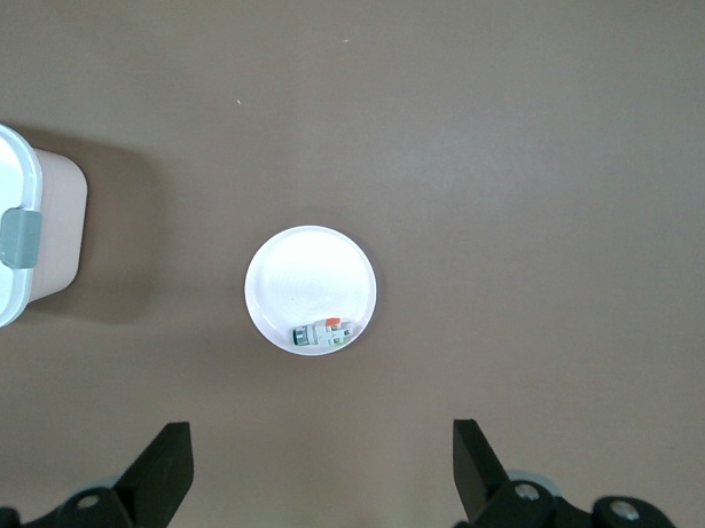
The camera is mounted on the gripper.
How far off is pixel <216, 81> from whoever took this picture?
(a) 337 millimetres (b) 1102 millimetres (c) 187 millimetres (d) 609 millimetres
d
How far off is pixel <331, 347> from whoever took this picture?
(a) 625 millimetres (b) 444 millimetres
a
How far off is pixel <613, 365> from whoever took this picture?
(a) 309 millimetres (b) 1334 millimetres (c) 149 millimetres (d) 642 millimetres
d
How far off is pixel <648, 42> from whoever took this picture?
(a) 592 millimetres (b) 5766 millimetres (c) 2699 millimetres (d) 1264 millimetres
a
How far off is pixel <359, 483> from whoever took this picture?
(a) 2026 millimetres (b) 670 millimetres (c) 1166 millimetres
b
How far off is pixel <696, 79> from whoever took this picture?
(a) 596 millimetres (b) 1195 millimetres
a
